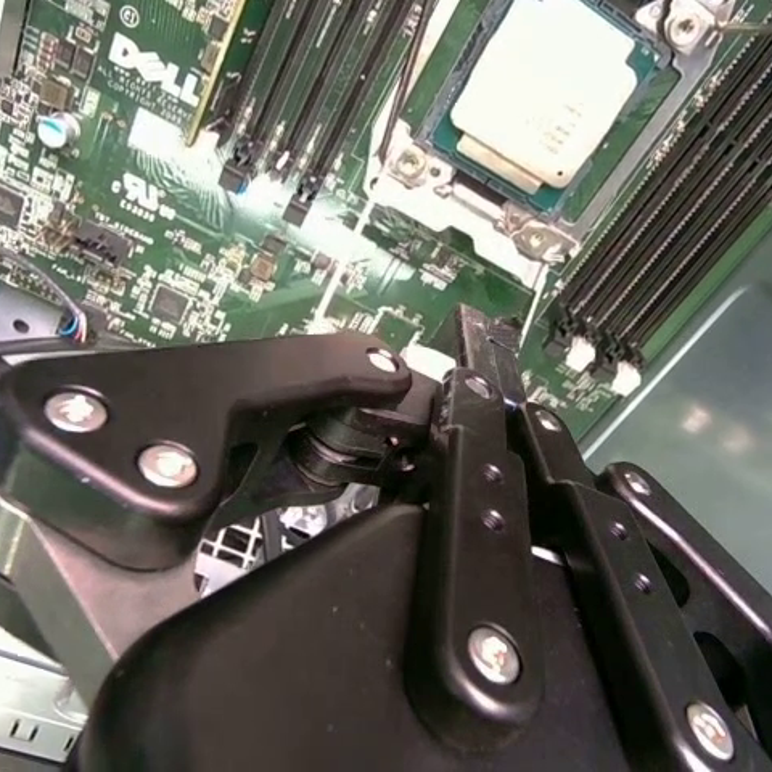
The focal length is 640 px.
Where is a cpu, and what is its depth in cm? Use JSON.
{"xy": [560, 97], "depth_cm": 18.0}
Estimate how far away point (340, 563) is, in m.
0.074
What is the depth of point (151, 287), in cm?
22.0
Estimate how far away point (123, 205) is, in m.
0.204
